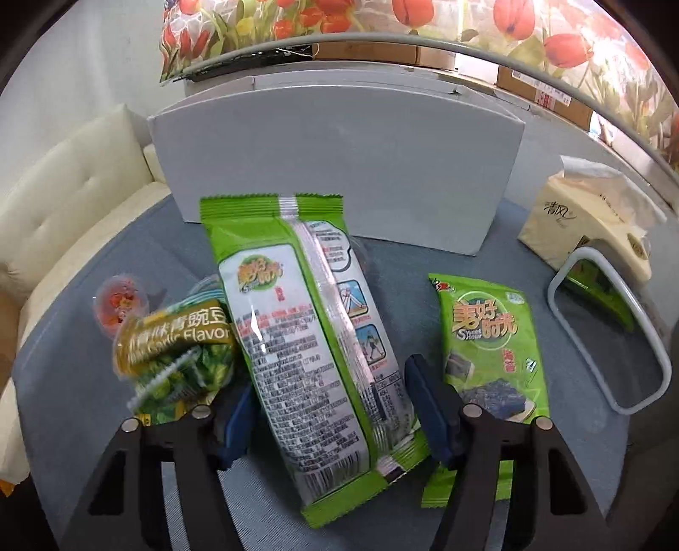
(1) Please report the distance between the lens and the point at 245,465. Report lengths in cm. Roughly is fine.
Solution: 11 cm
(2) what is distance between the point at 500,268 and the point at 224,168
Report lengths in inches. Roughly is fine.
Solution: 9 in
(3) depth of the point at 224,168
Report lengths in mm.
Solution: 175 mm
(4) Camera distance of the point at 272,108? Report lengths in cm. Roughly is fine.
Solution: 13 cm
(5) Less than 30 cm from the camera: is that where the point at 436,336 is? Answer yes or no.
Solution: yes
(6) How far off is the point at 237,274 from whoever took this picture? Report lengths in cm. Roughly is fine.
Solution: 10 cm
